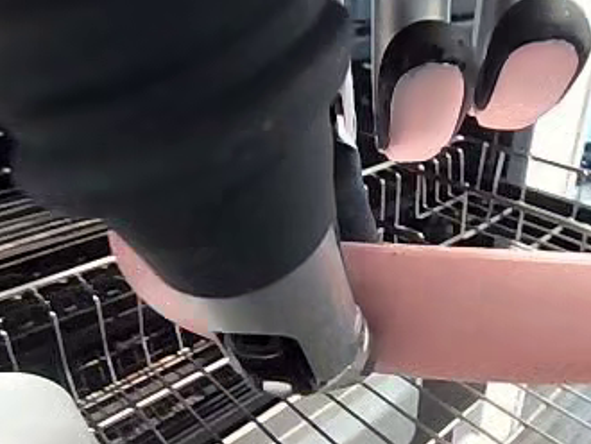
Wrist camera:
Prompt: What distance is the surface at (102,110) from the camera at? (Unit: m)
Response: 0.050 meters

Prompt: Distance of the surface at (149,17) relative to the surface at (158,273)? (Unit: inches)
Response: 1.4 inches

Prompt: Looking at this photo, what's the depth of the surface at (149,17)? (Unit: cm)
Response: 4.6 centimeters

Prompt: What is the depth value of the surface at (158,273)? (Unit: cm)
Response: 7.4 centimeters

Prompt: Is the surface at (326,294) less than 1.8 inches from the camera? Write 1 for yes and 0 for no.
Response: 0

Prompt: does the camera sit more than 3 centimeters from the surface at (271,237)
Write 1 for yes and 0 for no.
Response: 1

